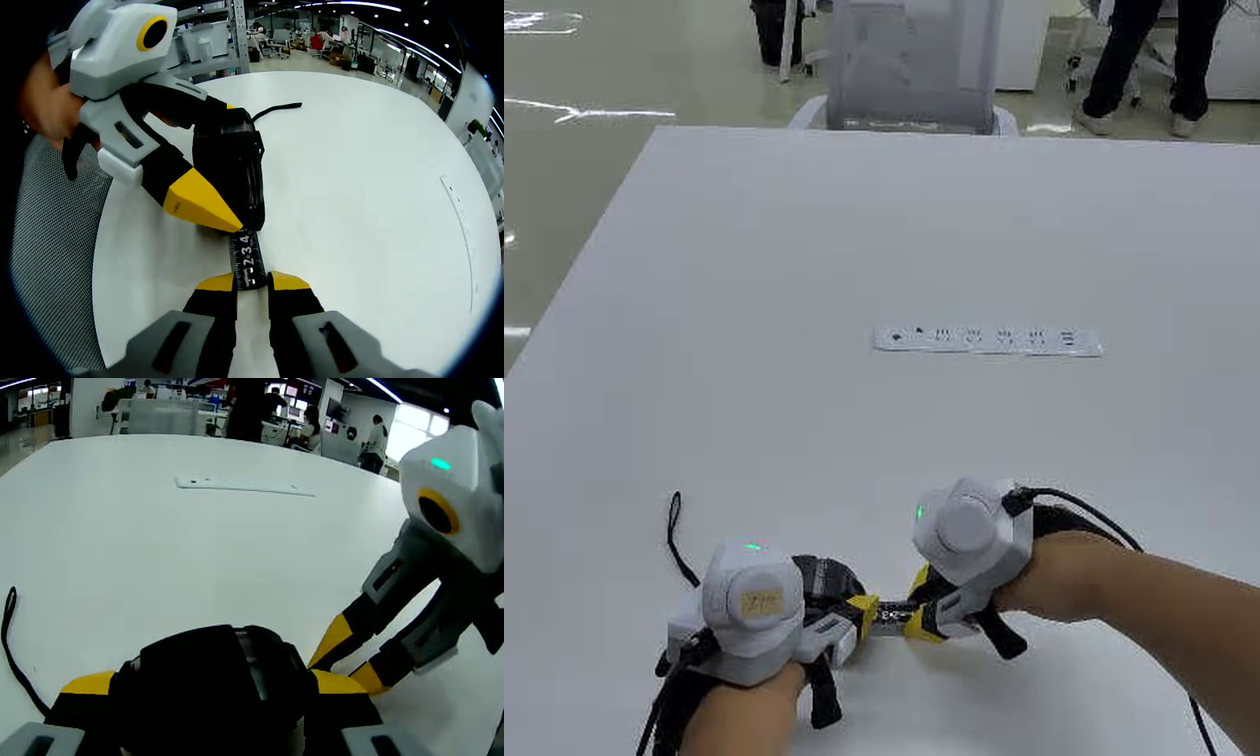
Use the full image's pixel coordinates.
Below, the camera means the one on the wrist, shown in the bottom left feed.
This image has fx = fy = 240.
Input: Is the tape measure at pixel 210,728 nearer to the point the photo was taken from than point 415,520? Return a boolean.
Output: True
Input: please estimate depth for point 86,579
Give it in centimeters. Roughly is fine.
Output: 18 cm
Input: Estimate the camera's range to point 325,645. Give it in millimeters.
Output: 164 mm
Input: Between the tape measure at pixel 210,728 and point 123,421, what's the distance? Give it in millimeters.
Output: 3033 mm
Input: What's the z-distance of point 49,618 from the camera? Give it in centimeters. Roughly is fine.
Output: 14 cm
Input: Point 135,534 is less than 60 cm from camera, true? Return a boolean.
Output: True
